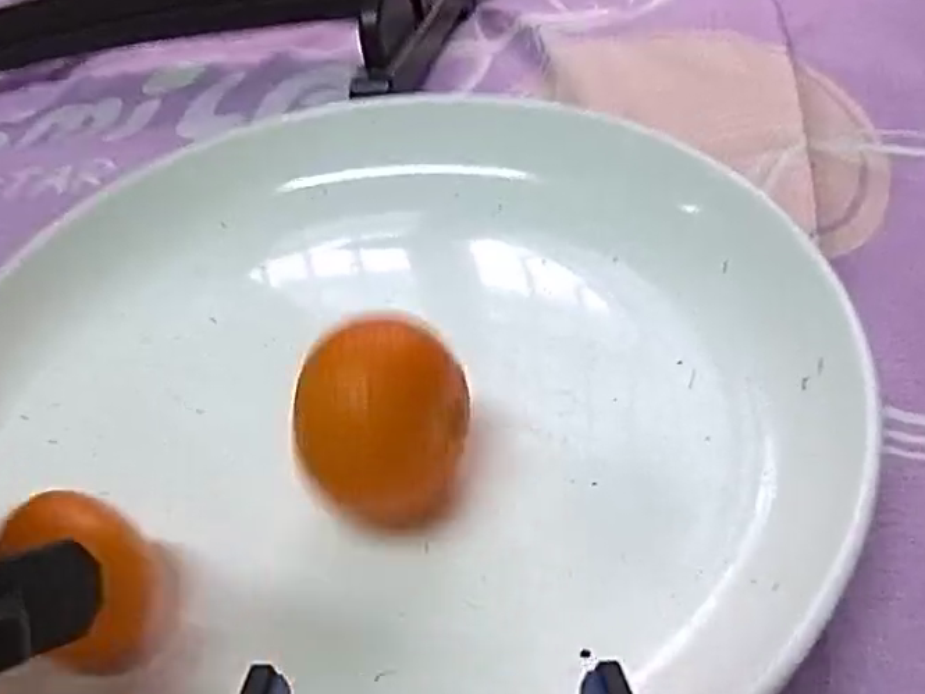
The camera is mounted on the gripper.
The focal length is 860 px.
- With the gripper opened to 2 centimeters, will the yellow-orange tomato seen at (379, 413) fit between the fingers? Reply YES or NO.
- NO
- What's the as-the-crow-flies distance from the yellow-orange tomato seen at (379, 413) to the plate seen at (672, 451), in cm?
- Best guess: 7.2 centimeters.
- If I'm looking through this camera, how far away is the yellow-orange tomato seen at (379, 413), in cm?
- It's roughly 18.1 centimeters from the lens.
